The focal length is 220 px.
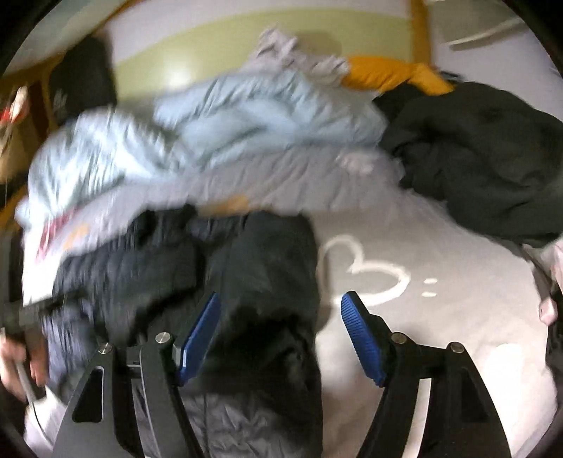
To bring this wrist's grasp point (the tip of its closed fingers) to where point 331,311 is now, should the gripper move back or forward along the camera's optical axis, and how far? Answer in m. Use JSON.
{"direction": "forward", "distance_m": 0.107}

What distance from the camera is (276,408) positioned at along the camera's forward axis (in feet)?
0.444

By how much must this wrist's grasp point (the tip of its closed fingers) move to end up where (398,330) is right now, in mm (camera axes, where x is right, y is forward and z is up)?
(129, 70, -66)

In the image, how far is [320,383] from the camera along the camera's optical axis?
0.173 metres

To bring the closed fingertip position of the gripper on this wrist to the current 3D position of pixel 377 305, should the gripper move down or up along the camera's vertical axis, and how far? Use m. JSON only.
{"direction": "down", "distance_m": 0.043}

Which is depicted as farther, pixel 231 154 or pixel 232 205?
pixel 231 154

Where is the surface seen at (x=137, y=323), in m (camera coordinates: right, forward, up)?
(-0.144, 0.171, -0.087)

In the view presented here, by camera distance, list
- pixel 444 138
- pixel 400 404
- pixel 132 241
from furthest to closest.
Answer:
pixel 132 241, pixel 444 138, pixel 400 404

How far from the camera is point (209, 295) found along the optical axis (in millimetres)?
105

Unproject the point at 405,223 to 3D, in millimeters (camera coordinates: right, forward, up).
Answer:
(208, 319, 24)

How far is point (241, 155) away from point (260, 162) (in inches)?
2.60

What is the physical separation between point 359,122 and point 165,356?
2.138 ft

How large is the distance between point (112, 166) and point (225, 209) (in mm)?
535

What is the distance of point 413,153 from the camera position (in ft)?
1.104

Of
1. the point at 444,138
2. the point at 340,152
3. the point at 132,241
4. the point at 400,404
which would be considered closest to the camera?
the point at 400,404

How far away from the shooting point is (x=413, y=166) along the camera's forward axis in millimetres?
347

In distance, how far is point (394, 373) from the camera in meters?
0.053

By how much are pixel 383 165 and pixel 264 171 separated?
29.7cm

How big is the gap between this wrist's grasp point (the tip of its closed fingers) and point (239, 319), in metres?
0.062

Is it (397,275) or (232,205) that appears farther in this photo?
(232,205)

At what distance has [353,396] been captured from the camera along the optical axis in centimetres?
16.0

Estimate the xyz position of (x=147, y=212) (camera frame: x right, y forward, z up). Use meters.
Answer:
(-0.285, 0.402, 0.053)

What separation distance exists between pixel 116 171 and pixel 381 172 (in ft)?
2.719

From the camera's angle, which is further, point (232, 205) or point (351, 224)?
point (232, 205)

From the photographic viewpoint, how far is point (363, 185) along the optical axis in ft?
1.378

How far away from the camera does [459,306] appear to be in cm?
19.3

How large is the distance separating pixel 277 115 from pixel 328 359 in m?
0.565
